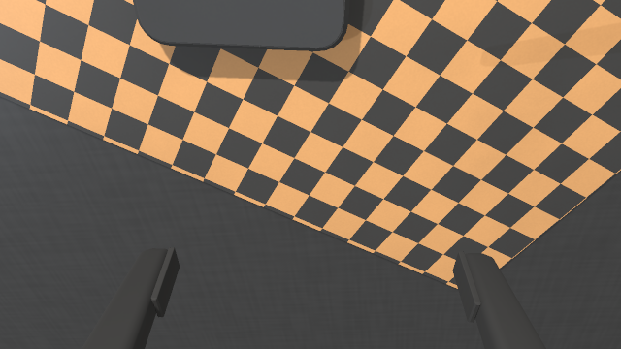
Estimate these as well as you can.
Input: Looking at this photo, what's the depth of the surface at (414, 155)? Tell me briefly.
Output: 17.7 centimeters, roughly.
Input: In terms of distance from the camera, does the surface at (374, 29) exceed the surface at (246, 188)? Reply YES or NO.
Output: NO
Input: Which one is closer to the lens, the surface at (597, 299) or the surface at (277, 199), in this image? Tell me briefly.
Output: Pretty sure it's the surface at (277, 199).
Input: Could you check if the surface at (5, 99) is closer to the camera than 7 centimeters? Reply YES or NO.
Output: NO
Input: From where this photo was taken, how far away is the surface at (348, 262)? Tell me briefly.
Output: The surface at (348, 262) sits about 21.8 centimeters away.
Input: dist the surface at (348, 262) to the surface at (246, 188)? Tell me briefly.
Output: Roughly 6.5 centimeters in a straight line.
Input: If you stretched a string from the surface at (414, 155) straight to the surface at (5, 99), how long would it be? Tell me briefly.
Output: Around 16.2 centimeters, point to point.
